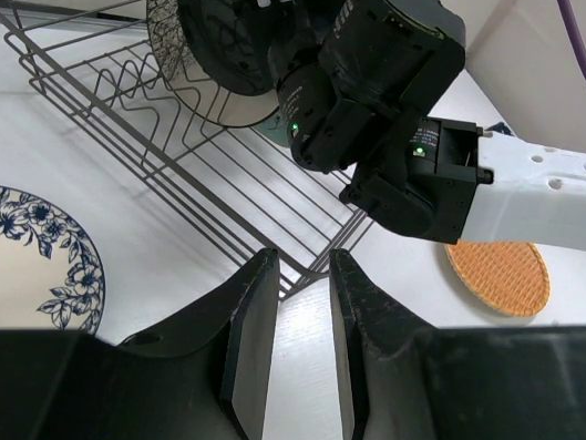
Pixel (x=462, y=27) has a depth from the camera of 23.0 cm.
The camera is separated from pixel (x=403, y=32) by 20.9 cm.
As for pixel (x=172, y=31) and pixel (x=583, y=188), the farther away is pixel (x=172, y=31).
